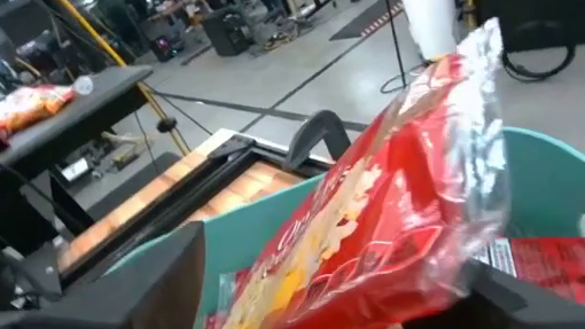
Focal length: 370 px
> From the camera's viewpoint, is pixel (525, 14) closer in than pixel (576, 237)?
No
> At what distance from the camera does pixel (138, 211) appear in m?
Approximately 0.55 meters
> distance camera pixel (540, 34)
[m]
Approximately 1.85 meters
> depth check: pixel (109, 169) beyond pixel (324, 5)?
No
